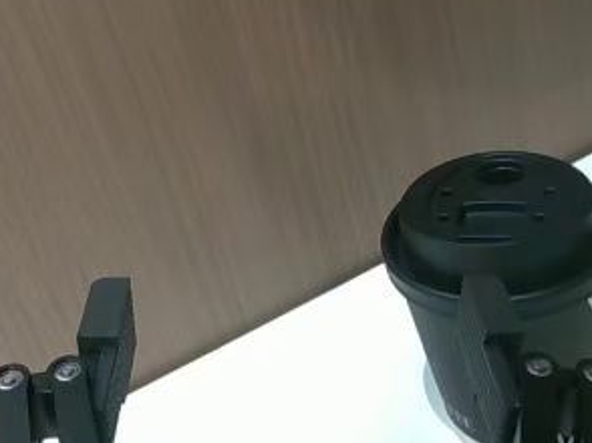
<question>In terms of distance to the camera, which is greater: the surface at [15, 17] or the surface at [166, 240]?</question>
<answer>The surface at [166, 240] is deeper.</answer>
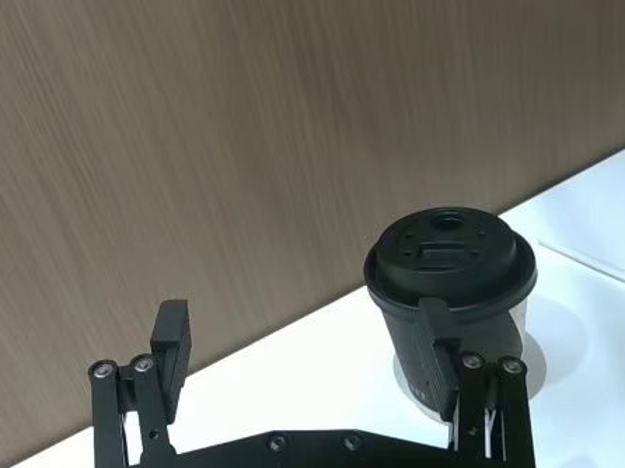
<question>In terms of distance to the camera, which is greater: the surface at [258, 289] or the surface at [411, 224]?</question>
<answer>The surface at [258, 289] is deeper.</answer>
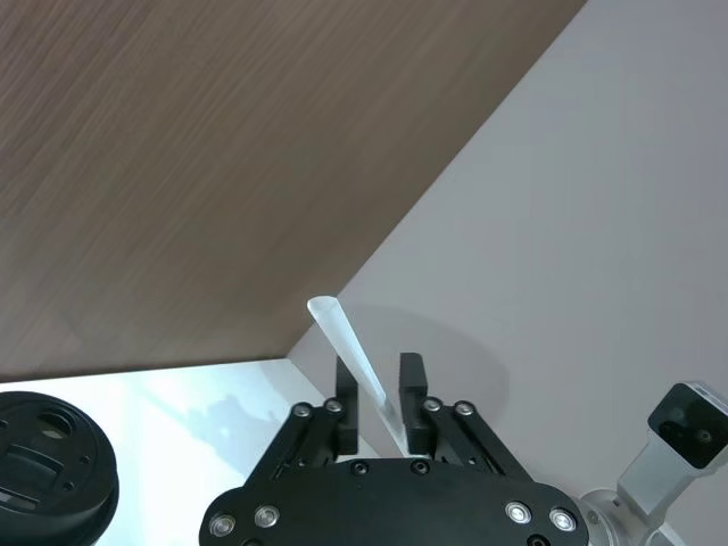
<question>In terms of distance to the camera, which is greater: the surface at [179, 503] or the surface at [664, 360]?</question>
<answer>The surface at [664, 360] is deeper.</answer>
